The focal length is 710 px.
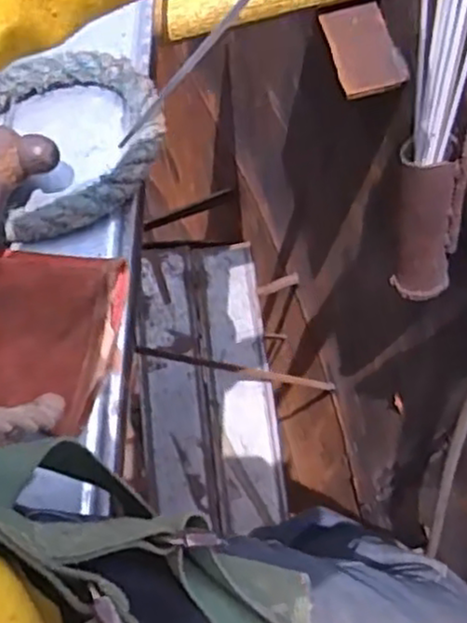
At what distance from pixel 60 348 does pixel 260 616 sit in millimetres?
271

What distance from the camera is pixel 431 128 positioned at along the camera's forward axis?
70.4cm

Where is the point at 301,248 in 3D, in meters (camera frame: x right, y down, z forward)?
(0.167, -0.152, 1.728)

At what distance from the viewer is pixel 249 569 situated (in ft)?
1.509

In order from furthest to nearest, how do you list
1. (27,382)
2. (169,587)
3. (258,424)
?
(258,424), (27,382), (169,587)

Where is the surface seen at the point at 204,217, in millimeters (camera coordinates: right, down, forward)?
(-110, -358, 2736)

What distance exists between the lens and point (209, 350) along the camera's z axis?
1.705 m

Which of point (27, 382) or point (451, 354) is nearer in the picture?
point (27, 382)

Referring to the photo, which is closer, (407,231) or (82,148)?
(82,148)

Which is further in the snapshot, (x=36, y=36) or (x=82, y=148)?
(x=82, y=148)

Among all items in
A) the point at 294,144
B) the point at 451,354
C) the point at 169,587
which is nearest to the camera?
the point at 169,587

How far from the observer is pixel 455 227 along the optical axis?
2.458 feet

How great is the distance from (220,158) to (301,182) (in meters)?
0.753

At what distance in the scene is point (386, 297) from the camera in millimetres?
1445

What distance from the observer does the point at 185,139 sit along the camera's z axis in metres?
2.850

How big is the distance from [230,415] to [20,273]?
1.123 m

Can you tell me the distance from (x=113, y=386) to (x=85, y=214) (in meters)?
0.156

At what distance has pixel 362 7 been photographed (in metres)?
0.886

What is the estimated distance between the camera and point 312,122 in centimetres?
138.3

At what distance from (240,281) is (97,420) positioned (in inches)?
49.06

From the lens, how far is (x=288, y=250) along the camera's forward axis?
1.864 m

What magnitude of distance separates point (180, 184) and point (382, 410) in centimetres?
184.3

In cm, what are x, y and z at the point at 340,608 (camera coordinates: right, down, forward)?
(7.4, 20.6, 47.7)
